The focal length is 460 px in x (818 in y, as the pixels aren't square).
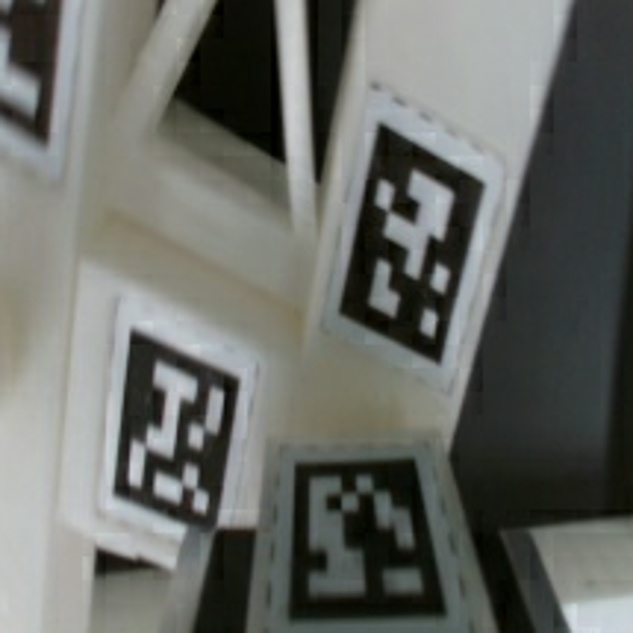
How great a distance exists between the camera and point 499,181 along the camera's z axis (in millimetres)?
79

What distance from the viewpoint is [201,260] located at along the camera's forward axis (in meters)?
0.09

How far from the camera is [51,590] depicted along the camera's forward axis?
9.6 cm

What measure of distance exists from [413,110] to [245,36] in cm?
10.4

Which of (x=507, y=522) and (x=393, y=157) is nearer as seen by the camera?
(x=393, y=157)

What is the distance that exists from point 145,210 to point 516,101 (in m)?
0.07

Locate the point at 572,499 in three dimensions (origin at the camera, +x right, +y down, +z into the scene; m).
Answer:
(0.115, 0.046, 0.209)

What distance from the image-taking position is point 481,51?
0.246 ft

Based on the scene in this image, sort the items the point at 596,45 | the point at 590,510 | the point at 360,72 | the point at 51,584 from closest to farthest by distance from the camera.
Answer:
the point at 360,72 → the point at 51,584 → the point at 596,45 → the point at 590,510

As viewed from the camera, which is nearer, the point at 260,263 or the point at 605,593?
the point at 260,263

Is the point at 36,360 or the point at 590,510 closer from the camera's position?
the point at 36,360

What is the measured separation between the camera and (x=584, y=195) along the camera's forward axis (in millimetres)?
182

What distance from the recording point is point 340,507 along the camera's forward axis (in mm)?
69

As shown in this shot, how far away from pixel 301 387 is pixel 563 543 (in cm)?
16.9

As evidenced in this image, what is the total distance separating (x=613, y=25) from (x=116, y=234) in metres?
0.18

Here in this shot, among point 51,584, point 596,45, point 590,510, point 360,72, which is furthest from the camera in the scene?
point 590,510

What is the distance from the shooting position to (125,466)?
0.09m

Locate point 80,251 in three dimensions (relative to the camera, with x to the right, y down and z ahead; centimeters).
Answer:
(-4.0, -0.6, 8.1)

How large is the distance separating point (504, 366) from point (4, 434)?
17.5cm

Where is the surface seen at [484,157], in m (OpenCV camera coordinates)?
(0.028, -0.015, 0.078)

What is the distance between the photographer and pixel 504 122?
0.08 metres

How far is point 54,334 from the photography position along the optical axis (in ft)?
0.27
